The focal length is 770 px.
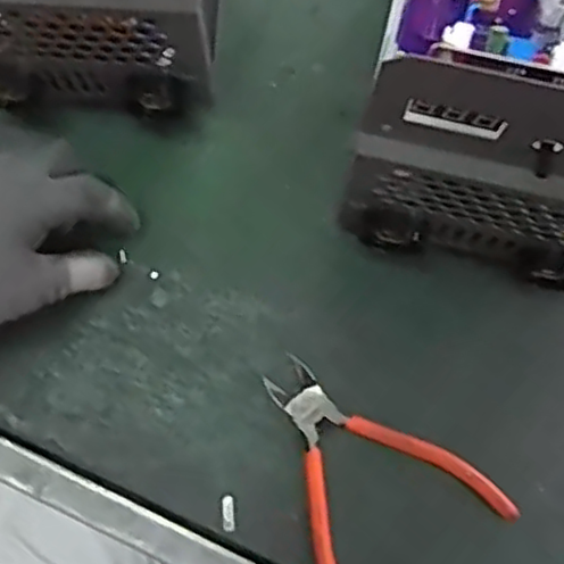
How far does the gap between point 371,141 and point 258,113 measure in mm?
152

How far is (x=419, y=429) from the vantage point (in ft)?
1.433

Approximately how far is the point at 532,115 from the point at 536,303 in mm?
167

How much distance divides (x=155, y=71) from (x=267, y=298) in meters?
0.146

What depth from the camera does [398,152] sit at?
1.144 feet

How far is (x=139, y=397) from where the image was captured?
0.446m

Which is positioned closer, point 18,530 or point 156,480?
point 156,480

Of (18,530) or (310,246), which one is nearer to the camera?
(310,246)

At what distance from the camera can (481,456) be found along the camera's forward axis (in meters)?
0.439

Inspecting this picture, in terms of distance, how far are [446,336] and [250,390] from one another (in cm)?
11.7

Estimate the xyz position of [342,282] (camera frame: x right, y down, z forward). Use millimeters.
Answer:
(36, 0, 457)

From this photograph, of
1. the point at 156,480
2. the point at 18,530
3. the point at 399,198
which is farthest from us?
the point at 18,530

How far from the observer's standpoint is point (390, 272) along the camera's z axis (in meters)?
0.456

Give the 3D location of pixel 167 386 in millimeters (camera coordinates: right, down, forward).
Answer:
(-67, 61, 448)

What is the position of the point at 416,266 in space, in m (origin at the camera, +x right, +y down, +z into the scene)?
(0.079, -0.009, 0.455)

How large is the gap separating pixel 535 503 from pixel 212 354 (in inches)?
7.85

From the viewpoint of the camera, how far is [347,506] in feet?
1.421

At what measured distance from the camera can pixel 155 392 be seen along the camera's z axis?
44.7 centimetres

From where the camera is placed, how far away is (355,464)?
1.435 ft

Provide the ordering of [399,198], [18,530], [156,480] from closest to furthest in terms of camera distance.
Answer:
[399,198]
[156,480]
[18,530]

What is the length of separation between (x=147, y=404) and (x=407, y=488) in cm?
15.5

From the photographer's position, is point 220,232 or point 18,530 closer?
point 220,232

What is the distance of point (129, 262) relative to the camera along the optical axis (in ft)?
1.520
